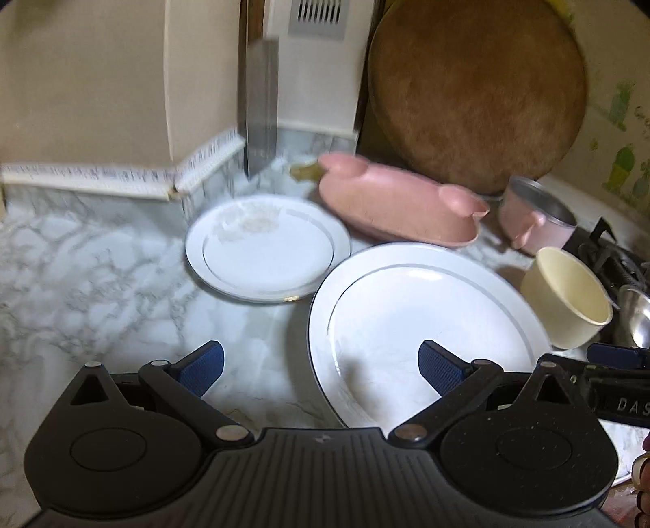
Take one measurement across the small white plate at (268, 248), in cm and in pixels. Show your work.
True span ≈ 16.1 cm
Edge pixels: (185, 248), (350, 248)
Apparent span = 350 − 185 = 165 px
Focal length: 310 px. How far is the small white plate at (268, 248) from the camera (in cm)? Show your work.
Depth = focal length × true span / apparent span = 310 × 16.1 / 165 = 30.2 cm
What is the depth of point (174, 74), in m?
0.204
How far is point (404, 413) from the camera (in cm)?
18.5
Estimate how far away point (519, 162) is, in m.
0.419
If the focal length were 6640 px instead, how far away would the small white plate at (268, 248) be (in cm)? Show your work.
Depth = focal length × true span / apparent span = 6640 × 16.1 / 165 = 647.9 cm
